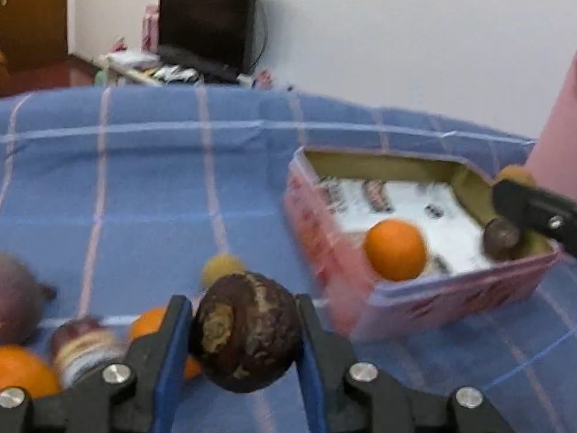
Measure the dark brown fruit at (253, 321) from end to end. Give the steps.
True size: about 3.5 cm
Opposite edges: (215, 383), (278, 283)
Size in the image = sqrt((278 - 215)^2 + (383 - 283)^2) = 118 px
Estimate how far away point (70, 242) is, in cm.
22.9
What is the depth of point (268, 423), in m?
0.15
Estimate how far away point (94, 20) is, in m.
2.96
